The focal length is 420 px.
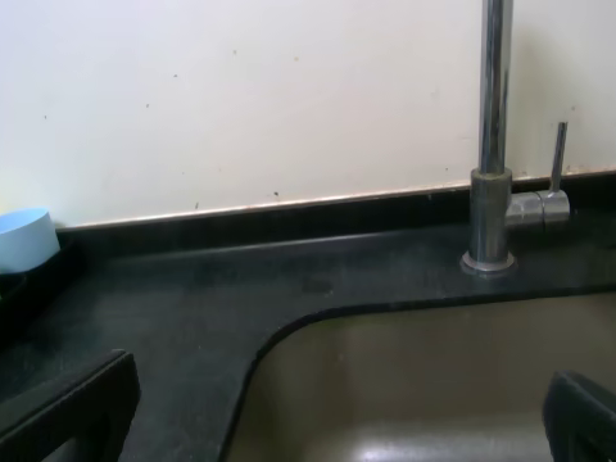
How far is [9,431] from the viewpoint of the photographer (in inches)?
2.57

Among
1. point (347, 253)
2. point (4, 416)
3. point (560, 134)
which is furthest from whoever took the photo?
point (347, 253)

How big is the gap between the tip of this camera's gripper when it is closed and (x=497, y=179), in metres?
0.31

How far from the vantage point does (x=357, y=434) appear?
1.333ft

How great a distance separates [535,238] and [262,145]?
1.016 ft

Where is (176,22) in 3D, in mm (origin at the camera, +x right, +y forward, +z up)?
(-130, 432, 208)

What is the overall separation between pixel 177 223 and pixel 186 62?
6.94 inches

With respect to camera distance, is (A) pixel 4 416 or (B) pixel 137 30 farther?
(B) pixel 137 30

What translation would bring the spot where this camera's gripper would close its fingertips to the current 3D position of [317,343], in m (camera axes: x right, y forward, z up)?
(0.000, 0.273, -0.069)

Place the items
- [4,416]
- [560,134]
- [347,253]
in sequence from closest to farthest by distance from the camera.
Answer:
1. [4,416]
2. [560,134]
3. [347,253]

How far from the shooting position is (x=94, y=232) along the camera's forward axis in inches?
20.06

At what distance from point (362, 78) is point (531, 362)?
12.75 inches

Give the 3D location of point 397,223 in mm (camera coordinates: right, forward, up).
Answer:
(102, 472, 8)

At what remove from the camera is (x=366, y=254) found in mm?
443

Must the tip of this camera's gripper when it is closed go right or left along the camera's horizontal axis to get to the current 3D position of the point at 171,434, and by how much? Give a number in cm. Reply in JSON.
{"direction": "left", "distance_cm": 9.9}

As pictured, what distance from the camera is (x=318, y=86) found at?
1.446 feet

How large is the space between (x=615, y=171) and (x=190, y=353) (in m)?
0.48

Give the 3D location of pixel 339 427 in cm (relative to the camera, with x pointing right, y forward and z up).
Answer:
(3.1, 40.3, -19.2)

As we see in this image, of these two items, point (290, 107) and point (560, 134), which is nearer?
point (560, 134)

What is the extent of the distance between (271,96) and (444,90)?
182 millimetres

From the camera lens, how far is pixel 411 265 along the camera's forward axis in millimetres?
412

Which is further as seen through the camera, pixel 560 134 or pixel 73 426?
pixel 560 134

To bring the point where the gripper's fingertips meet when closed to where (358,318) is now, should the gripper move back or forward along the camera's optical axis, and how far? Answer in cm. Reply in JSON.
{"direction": "forward", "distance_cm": 27.0}

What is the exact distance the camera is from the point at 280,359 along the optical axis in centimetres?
35.4

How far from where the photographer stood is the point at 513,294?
350mm

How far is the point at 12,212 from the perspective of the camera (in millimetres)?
501

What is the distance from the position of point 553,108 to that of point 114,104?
47.3 cm
